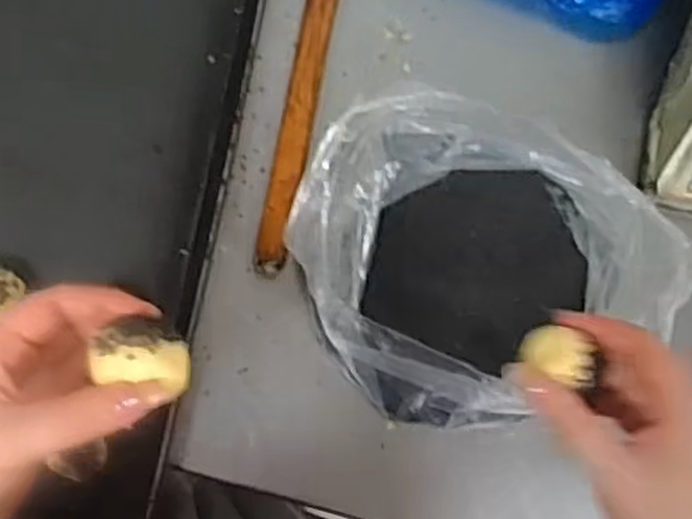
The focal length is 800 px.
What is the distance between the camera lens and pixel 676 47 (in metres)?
0.66

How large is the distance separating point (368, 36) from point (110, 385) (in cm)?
40.2

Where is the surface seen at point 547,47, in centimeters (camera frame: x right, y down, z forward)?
(16.0, -17.0, 67.6)

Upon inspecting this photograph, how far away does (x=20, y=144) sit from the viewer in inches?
22.81

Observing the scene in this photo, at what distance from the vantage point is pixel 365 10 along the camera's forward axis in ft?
2.12

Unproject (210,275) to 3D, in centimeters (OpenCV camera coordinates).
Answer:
(-10.1, 1.2, 59.1)

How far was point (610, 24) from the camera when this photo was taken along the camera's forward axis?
2.188 feet

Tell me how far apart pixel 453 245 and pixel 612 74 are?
209 mm

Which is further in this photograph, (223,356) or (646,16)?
(646,16)

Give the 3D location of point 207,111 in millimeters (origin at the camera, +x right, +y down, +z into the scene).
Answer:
(-105, -112, 605)

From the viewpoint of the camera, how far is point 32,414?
32.5 cm

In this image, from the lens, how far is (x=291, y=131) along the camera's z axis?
59.3 centimetres

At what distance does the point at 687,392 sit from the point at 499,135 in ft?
0.80

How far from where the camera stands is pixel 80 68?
0.59 metres

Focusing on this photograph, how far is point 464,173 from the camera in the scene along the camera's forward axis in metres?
0.60

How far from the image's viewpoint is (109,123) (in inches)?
23.08

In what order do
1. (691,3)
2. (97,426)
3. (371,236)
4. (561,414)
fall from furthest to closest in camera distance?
1. (691,3)
2. (371,236)
3. (561,414)
4. (97,426)

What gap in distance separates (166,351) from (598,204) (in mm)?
386

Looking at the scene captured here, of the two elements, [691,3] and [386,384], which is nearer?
[386,384]

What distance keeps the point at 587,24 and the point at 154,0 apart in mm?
340

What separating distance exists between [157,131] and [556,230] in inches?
11.97

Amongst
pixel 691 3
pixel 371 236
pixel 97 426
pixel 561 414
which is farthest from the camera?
pixel 691 3

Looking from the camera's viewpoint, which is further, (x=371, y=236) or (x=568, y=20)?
(x=568, y=20)
